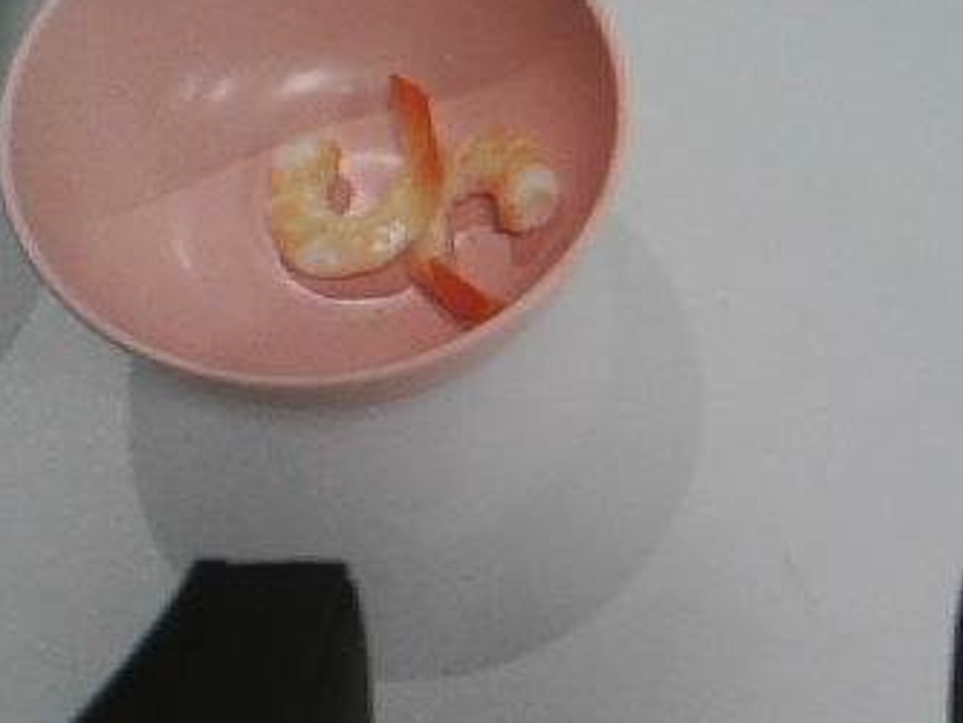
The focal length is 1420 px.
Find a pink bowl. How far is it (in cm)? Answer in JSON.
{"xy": [253, 18], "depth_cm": 35.1}
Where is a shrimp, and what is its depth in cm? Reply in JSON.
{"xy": [325, 238], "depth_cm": 34.4}
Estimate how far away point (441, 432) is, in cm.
34.2
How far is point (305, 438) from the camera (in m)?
0.339
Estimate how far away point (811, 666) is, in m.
0.322
